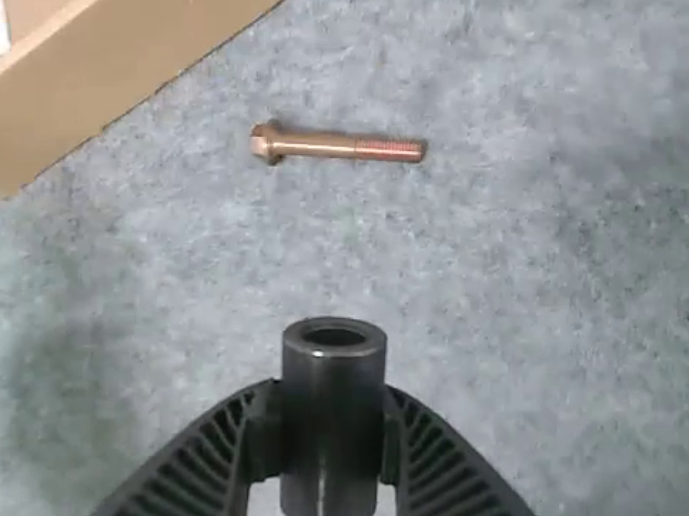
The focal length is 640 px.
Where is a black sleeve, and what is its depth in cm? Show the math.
Location: (331, 425)
Edge pixels: (281, 424), (382, 425)
Size in the image = √((382 - 281)² + (425 - 424)²) = 101 px
Real size ≈ 1.8 cm
Depth = focal length · real size / size in the image = 640 · 1.8 / 101 = 11.4 cm
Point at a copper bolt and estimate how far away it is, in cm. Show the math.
Location: (337, 143)
Edge pixels: (250, 143), (427, 143)
Size in the image = 427 - 250 = 177 px
Real size ≈ 7.8 cm
Depth = focal length · real size / size in the image = 640 · 7.8 / 177 = 28.2 cm
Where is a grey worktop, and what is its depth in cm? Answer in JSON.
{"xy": [611, 240], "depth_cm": 25.8}
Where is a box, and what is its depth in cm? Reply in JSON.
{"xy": [83, 62], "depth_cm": 27.4}
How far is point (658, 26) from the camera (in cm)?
26.1
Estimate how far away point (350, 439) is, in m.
0.113
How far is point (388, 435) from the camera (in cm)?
11.4
